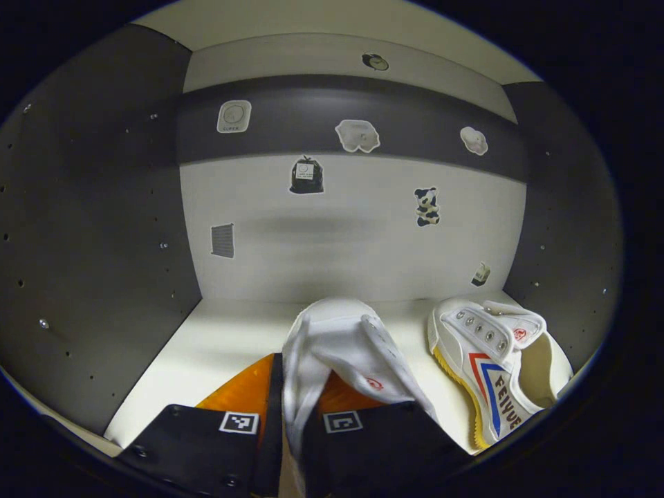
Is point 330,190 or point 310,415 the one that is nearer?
point 310,415

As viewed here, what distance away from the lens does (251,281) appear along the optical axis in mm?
263

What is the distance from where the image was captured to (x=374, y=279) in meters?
0.275

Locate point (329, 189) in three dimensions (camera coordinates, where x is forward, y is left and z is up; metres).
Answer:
(0.225, 0.001, 0.070)

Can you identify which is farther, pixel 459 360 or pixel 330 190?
pixel 330 190

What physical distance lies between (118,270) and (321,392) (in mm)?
175

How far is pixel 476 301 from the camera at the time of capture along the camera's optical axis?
28.9 centimetres

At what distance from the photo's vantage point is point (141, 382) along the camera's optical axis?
107 mm

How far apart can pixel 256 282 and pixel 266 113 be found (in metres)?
0.228

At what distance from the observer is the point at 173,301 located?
0.191 m

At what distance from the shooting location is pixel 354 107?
18.7 centimetres

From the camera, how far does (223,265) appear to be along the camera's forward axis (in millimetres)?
251

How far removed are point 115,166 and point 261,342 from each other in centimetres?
23.8

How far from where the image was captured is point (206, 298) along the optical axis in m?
0.268

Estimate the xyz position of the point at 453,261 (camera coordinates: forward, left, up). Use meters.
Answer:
(0.276, -0.171, -0.019)

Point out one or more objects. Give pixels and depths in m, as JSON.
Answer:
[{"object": "shelf", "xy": [209, 346], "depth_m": 0.185}]

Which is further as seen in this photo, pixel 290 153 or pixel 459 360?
pixel 290 153

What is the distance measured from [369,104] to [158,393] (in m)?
0.379
